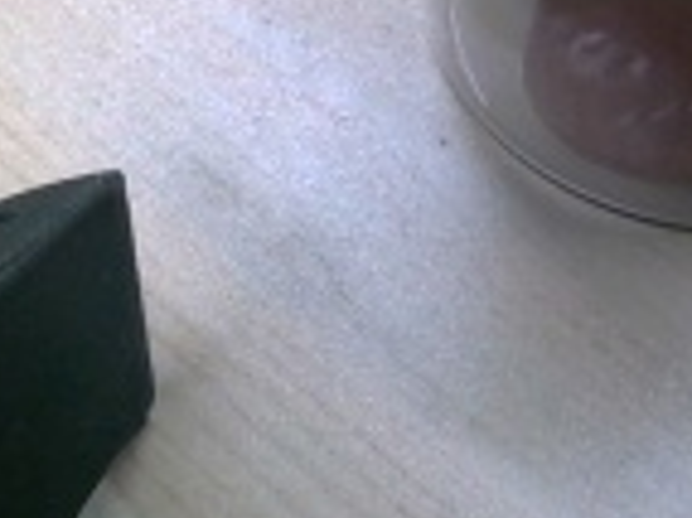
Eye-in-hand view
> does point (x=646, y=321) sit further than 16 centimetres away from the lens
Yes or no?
no
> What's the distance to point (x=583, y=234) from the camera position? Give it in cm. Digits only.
10.2
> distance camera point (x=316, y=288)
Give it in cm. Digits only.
10.5
